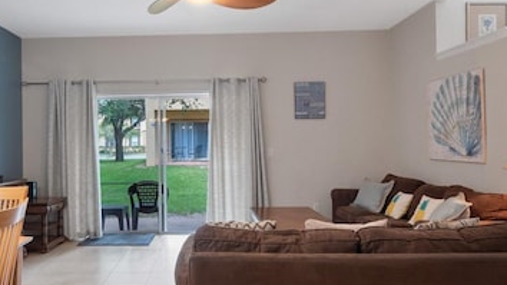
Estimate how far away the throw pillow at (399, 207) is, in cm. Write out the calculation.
Opposite edges: (404, 192), (393, 218)
True size ≈ 30.5 cm
Size in pixels = √((404 − 393)² + (218 − 192)²) = 28 px
Focal length ≈ 390 px
Depth = focal length × true size ÷ size in pixels = 390 × 30.5 ÷ 28 = 424.8 cm
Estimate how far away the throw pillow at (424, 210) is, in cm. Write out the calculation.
Opposite edges: (433, 197), (413, 225)
True size ≈ 31.8 cm
Size in pixels = √((433 − 413)² + (225 − 197)²) = 34 px
Depth = focal length × true size ÷ size in pixels = 390 × 31.8 ÷ 34 = 364.8 cm
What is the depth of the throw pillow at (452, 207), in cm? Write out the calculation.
Opposite edges: (429, 221), (470, 203)
True size ≈ 36.1 cm
Size in pixels = √((470 − 429)² + (221 − 203)²) = 45 px
Depth = focal length × true size ÷ size in pixels = 390 × 36.1 ÷ 45 = 312.9 cm
